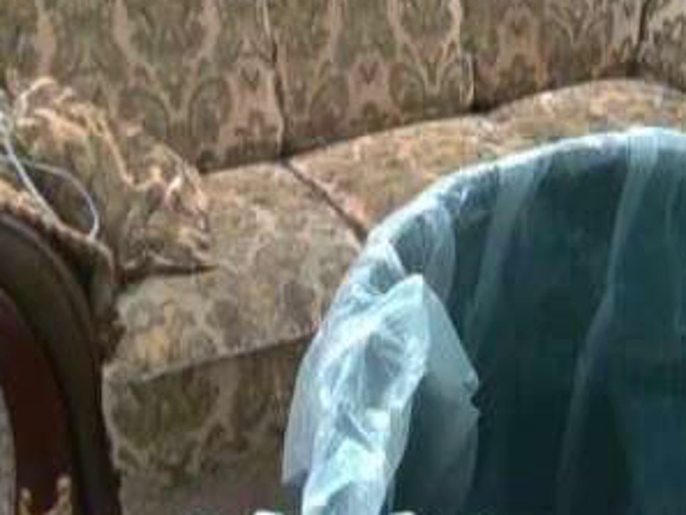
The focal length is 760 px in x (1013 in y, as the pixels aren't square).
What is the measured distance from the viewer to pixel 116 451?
47.00 inches

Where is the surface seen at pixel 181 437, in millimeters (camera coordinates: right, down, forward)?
(-267, 220, 1211)

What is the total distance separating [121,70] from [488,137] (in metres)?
0.882

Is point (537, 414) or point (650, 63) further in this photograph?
point (650, 63)

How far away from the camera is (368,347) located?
0.214m

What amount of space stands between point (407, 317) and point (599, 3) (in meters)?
2.138

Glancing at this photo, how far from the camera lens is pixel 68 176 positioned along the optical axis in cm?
123.4

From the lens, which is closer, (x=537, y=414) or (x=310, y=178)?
(x=537, y=414)

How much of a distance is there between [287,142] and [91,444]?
2.769 ft

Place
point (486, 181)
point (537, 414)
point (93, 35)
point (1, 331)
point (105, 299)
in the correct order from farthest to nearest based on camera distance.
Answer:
1. point (93, 35)
2. point (105, 299)
3. point (1, 331)
4. point (537, 414)
5. point (486, 181)

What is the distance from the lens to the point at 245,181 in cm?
170.2

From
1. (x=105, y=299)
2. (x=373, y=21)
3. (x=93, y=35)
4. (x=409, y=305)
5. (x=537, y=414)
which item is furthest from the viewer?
(x=373, y=21)

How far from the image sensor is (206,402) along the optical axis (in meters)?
1.215

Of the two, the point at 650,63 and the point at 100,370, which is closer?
the point at 100,370

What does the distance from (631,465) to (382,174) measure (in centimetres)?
136.4

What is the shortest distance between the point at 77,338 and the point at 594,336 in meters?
0.993

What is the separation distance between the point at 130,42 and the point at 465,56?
894mm

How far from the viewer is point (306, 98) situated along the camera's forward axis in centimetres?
186.3

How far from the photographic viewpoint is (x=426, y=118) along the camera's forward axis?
200.2 cm

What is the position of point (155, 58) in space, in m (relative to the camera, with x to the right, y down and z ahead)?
(-0.431, -0.342, 1.684)

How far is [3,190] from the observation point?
1100 millimetres

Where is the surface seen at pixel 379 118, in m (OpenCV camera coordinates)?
(0.089, -0.268, 1.938)

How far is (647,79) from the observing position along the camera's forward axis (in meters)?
2.235
